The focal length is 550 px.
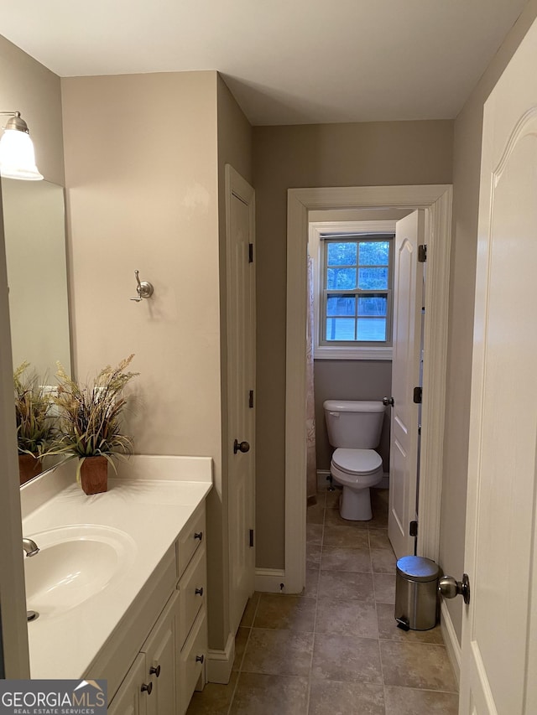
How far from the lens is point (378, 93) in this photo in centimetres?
228

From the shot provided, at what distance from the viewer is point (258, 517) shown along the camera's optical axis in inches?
117

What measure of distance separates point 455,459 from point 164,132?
73.3 inches

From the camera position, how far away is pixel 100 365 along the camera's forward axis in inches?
86.7

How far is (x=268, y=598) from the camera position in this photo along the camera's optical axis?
2.94 metres

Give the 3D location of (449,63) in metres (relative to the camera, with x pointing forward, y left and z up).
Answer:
(1.98, -0.66, 1.07)

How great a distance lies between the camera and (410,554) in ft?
9.87

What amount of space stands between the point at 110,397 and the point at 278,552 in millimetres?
1448

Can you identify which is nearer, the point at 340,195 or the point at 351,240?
the point at 340,195

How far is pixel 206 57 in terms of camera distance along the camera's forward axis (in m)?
1.92

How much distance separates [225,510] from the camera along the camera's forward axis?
2221 mm

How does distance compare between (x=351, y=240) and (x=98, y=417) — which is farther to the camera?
(x=351, y=240)

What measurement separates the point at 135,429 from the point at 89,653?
112cm

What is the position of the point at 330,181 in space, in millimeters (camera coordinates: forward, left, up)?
(2730, -309, 882)

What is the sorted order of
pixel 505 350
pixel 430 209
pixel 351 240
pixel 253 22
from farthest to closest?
pixel 351 240 > pixel 430 209 > pixel 253 22 > pixel 505 350

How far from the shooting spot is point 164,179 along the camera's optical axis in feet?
6.79

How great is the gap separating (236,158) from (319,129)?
590 mm

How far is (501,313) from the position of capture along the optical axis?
1016 mm

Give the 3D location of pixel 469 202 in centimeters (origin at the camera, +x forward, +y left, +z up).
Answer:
(227, -84, 65)

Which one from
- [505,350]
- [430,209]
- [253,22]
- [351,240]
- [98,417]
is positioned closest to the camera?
[505,350]

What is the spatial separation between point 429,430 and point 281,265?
3.71 feet

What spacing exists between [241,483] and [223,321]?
89 centimetres

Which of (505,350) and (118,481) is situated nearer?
(505,350)
